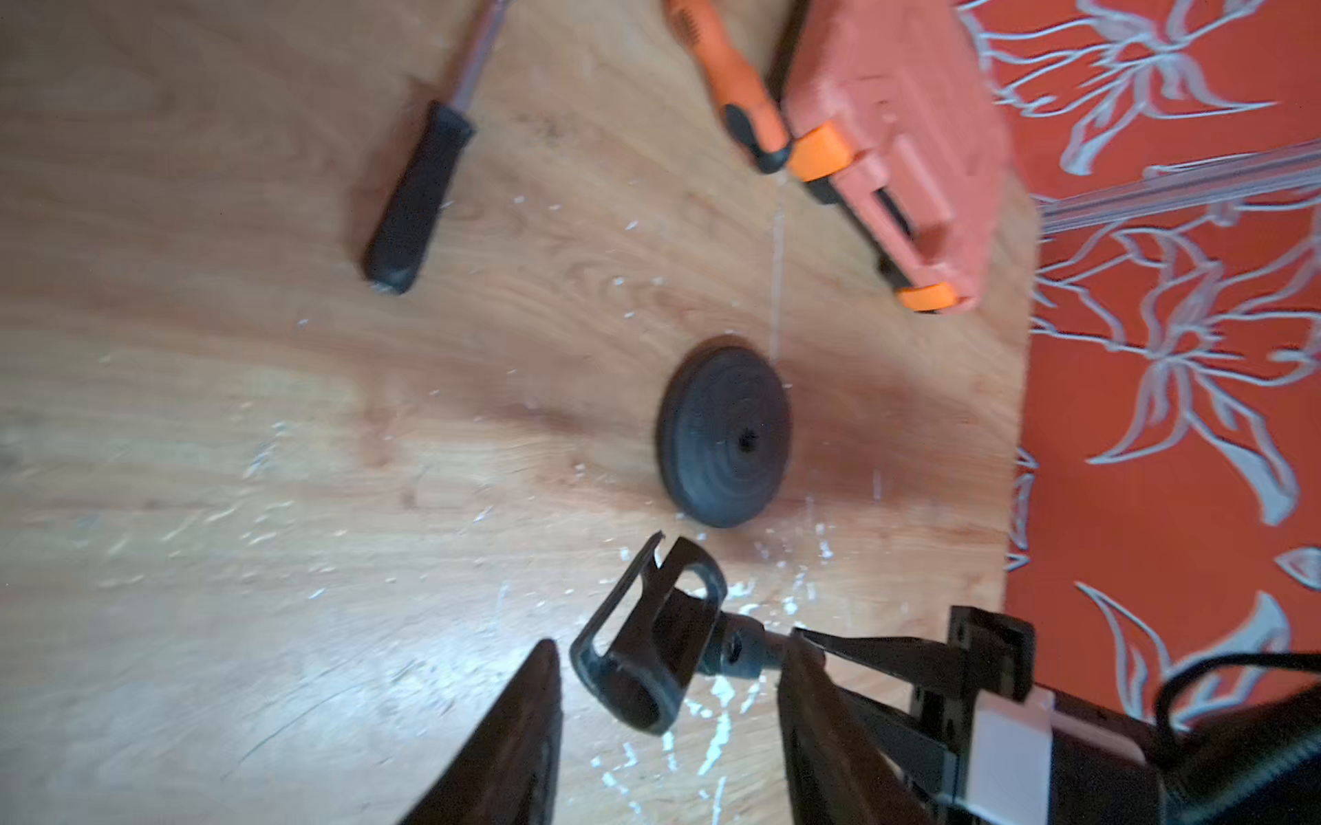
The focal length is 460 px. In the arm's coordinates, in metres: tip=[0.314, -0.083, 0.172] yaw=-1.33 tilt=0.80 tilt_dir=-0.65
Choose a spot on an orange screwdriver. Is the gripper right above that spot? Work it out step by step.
Orange screwdriver: pixel (745, 107)
Spot straight below the gripper: (463, 515)
Gap right in the image ≈ 0.155 m
Gap up in the image ≈ 0.216 m
Image right, in the arm's axes = (cos(yaw), sin(yaw)) = (cos(-1.33), sin(-1.33)) = (0.238, -0.971)
Image up, in the arm's axes = (-sin(yaw), cos(yaw)) = (0.971, 0.238)
Move = gap right × image right + gap up × image up = 0.155 × (0.238, -0.971) + 0.216 × (0.971, 0.238) = (0.247, -0.099) m
Goal = tip + move = (0.314, -0.083) + (0.247, -0.099) = (0.561, -0.182) m
Distance to move = √(0.247² + (-0.099)²) = 0.266 m
Lined up (within 0.02 m)? 0.266 ≥ 0.02, so no
